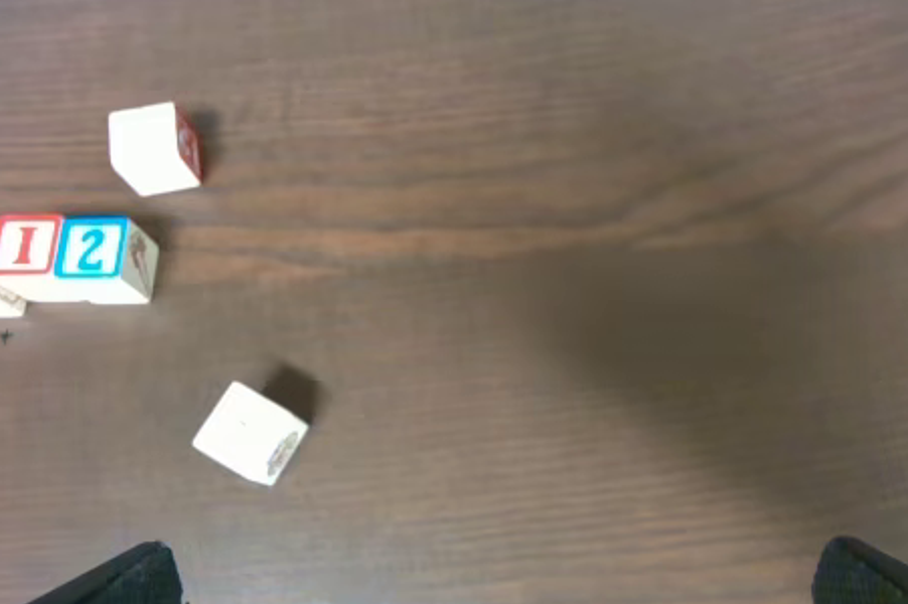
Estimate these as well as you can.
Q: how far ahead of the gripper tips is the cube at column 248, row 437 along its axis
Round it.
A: 15 centimetres forward.
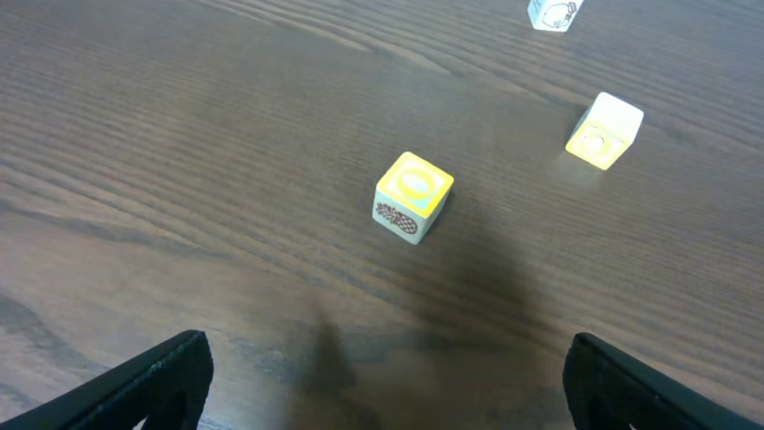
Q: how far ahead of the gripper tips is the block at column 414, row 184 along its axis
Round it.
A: 11 centimetres forward.
